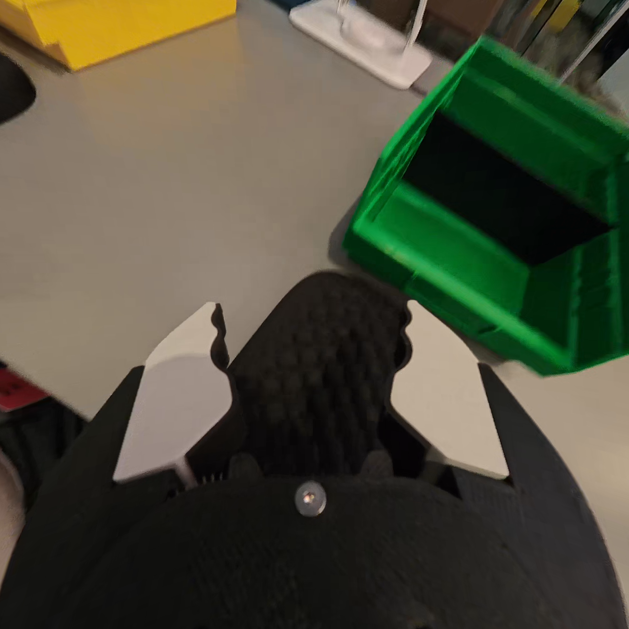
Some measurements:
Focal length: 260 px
Operator: How far from the green bin located at (493, 211) is the point at (187, 1)?
Robot: 17.3 inches
Operator: The point at (580, 437) nearer to the lens than the green bin located at (493, 211)? (yes/no)
Robot: yes
Operator: how far is it the point at (311, 224) to the point at (141, 117)
Robot: 8.1 inches
Operator: I need the actual distance from the point at (580, 437) to the point at (270, 48), not the on-screen one.
Robot: 23.3 inches
Operator: I'd like to know how much farther the point at (270, 48) is than the point at (187, 1) from where the camera is.
Robot: 2.2 inches
Operator: Quick check: how far is the point at (407, 204) from the point at (89, 68)?
Robot: 14.6 inches
Operator: the depth at the point at (407, 204)?
Robot: 12.0 inches
Operator: Is the separation between the point at (311, 224) and the camera under 20 inches? (yes/no)
Robot: yes
